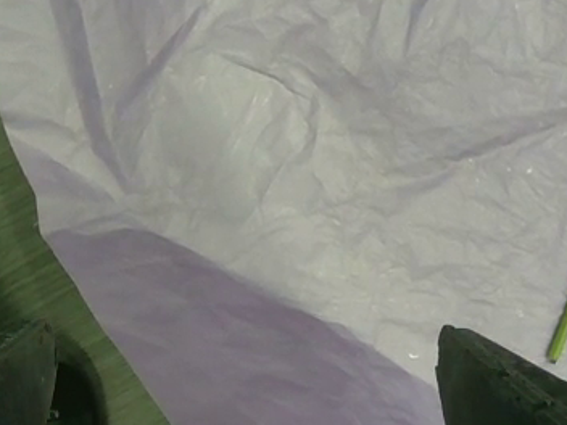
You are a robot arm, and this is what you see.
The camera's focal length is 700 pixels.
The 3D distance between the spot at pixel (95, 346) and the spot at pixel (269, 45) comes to 6 inches.
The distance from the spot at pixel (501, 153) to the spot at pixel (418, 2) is 3 inches.
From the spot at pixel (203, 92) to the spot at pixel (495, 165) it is 5 inches.
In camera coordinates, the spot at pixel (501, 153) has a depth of 13 inches.
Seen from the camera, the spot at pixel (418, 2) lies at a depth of 12 inches.
